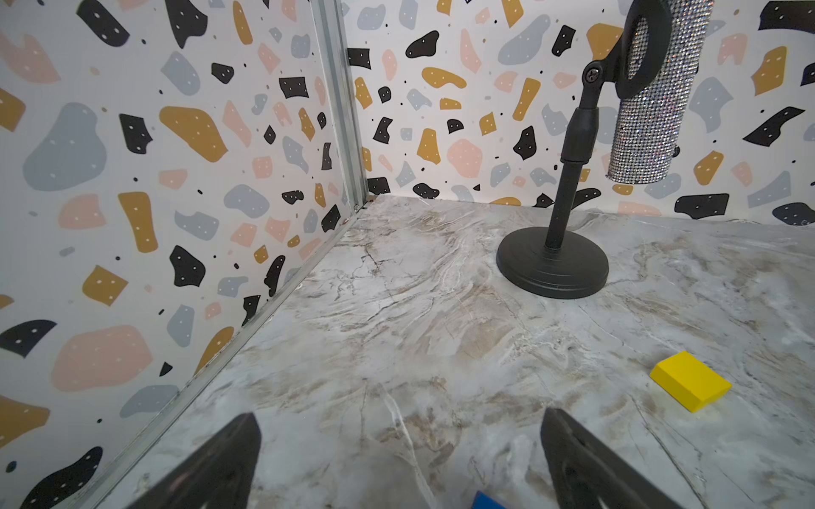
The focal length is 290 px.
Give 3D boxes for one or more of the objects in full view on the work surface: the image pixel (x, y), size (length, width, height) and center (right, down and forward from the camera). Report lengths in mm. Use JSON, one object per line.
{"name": "yellow block", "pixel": [695, 386], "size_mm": [31, 31, 15], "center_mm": [202, 87, 206]}

